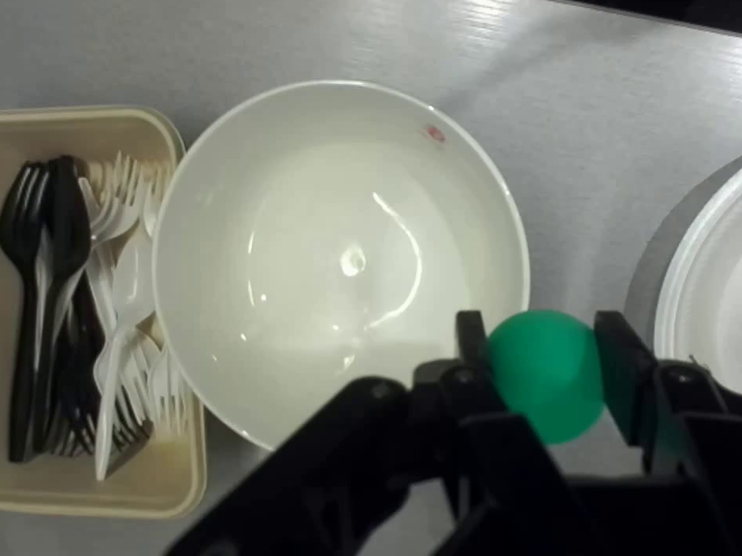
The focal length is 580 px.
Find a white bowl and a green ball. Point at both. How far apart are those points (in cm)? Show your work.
White bowl: pixel (341, 234), depth ≈ 32.8 cm
Green ball: pixel (540, 346), depth ≈ 16.7 cm
Difference across the image ≈ 9.3 cm
Depth difference = 32.8 - 16.7 = 16.1 cm
Straight-line distance = √(difference across the image² + depth difference²) = √(9.3² + 16.1²) = 18.6 cm
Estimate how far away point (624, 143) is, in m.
0.314
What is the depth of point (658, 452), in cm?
11.8
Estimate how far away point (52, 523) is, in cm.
39.4
